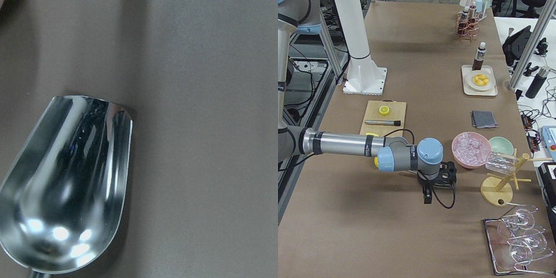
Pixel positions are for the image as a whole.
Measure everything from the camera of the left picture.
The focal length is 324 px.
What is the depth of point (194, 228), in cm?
29.2
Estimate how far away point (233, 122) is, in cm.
29.1
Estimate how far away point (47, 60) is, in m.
0.289
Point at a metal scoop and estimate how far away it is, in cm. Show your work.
Position in the image: (61, 196)
Endpoints: (0, 186), (108, 245)
Size in the image = √((108 - 0)² + (245 - 186)²) = 123 px
Real size ≈ 9.6 cm
Distance from the camera = focal length × real size / size in the image = 324 × 9.6 / 123 = 25.3 cm
